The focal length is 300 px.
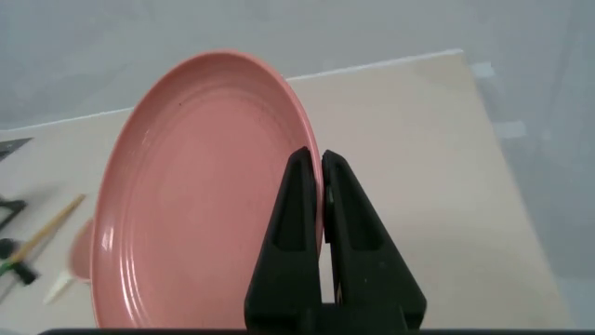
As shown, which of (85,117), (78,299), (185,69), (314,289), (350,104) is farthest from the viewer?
(85,117)

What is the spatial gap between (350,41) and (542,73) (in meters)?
0.356

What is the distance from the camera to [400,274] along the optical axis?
72 mm

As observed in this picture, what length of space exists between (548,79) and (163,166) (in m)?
0.685

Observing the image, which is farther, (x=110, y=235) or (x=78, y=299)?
(x=78, y=299)

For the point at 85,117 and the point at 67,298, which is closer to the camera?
the point at 67,298

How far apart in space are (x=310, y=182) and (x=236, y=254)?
66 millimetres

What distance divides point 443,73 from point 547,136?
0.328 meters

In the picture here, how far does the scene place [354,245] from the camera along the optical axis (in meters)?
0.082

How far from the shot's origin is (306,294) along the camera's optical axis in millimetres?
67

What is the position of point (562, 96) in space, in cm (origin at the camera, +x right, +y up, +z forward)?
(51.3, 13.5, 56.9)

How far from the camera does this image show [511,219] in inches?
10.91

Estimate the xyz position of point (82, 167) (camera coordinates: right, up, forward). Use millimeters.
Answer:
(-472, -1, 673)

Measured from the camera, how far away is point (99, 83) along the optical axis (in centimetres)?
88.3

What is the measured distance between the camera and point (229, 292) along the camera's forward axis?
5.58 inches

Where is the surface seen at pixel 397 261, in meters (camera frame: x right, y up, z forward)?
(0.026, -0.023, 0.075)

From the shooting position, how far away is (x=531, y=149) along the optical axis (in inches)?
25.67

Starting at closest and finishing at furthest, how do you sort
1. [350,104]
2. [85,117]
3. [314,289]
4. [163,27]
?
[314,289] → [350,104] → [163,27] → [85,117]

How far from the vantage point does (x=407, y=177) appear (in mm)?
354

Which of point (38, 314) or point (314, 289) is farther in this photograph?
point (38, 314)

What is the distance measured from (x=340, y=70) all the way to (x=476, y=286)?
481 millimetres

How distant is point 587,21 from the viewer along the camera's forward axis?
0.481 m

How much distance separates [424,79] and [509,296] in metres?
0.360
